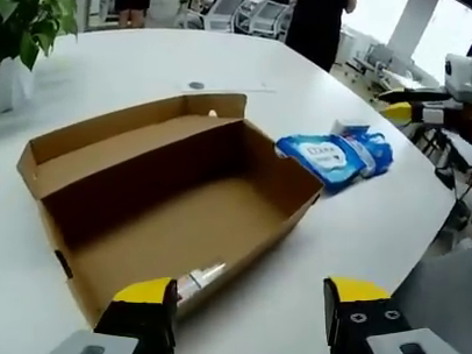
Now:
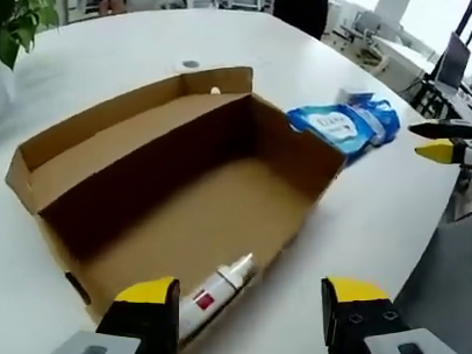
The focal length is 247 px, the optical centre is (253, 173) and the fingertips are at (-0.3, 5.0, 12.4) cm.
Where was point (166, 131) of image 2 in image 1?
[164, 144]
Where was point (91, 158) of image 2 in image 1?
[94, 160]
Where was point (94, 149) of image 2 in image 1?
[98, 153]
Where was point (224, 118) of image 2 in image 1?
[217, 138]
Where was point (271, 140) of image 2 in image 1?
[259, 163]
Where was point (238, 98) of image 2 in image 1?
[231, 122]
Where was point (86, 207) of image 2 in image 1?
[83, 202]
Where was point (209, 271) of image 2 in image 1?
[183, 274]
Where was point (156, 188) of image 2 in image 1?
[148, 194]
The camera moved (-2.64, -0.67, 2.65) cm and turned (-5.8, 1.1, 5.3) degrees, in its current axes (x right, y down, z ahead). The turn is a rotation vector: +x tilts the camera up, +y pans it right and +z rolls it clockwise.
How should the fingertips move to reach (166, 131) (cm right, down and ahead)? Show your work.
In image 1: (164, 144)
Lens distortion: too large to triangulate
Depth ≈ 24.0 cm
Right of the camera ≈ -8.9 cm
Down from the camera ≈ -4.3 cm
Offset = (right, down, depth) - fingertips = (-8.9, -4.3, 24.0) - (-0.3, 5.0, 12.4) = (-8.6, -9.3, 11.6) cm
Is that point where the fingertips would close? no
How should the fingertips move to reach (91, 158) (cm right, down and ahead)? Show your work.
In image 1: (94, 160)
Lens distortion: too large to triangulate
Depth ≈ 21.4 cm
Right of the camera ≈ -16.7 cm
Down from the camera ≈ -1.5 cm
Offset = (right, down, depth) - fingertips = (-16.7, -1.5, 21.4) - (-0.3, 5.0, 12.4) = (-16.4, -6.5, 9.0) cm
Is that point where the fingertips would close? no
